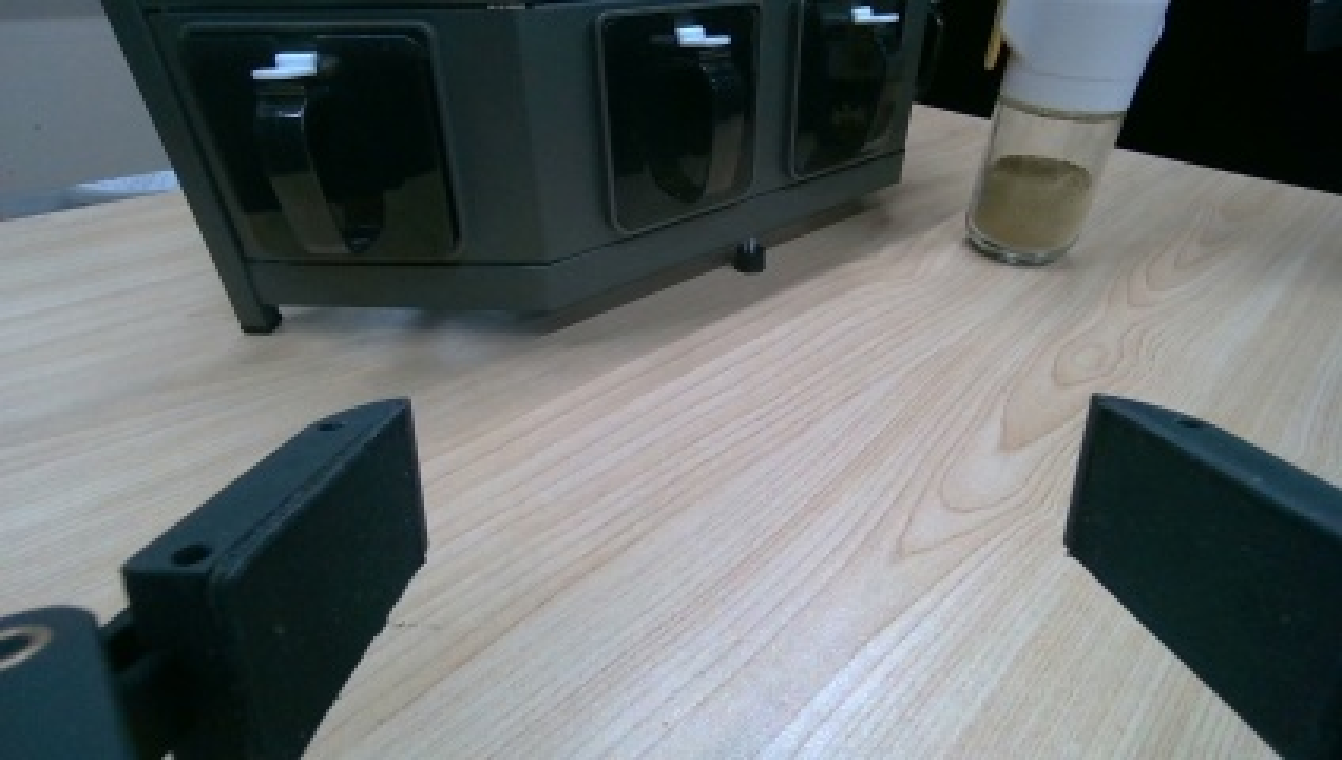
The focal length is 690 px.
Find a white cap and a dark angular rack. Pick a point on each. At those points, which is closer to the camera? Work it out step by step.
White cap: at (1080, 42), depth ≈ 30.6 cm
Dark angular rack: at (523, 144), depth ≈ 24.5 cm
Comparison: 24.5 < 30.6
Answer: dark angular rack
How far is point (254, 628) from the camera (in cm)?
6.1
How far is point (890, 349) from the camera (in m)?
0.30
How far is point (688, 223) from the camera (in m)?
0.32
